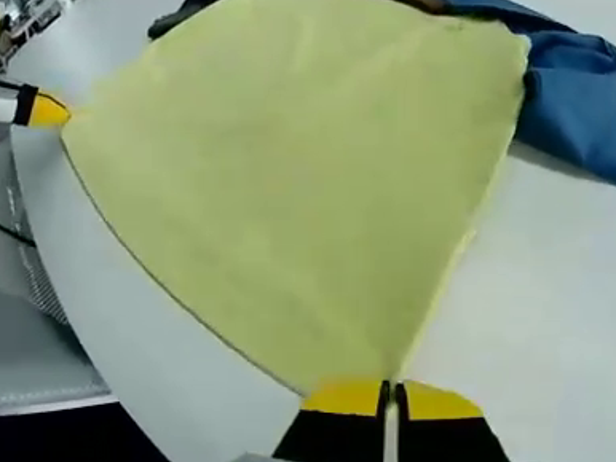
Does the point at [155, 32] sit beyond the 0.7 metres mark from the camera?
no
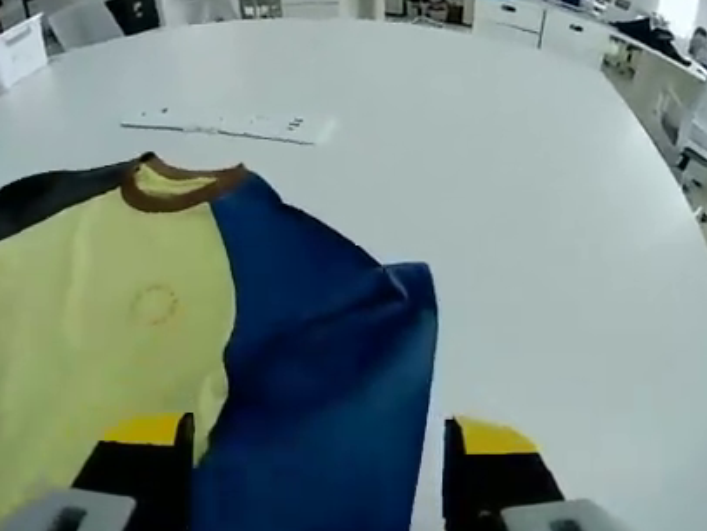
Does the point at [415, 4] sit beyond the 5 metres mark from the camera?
no
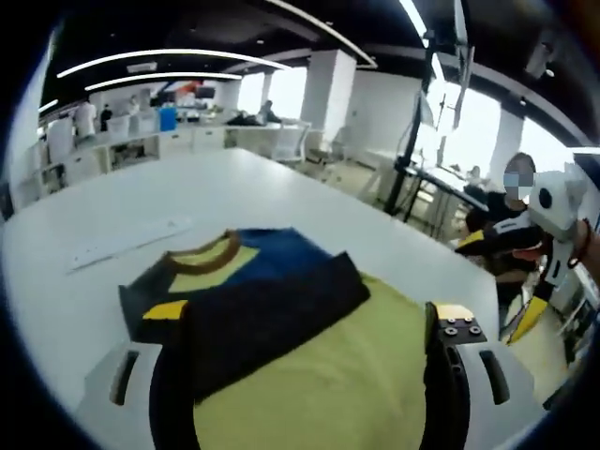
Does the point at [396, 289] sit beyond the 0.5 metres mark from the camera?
no
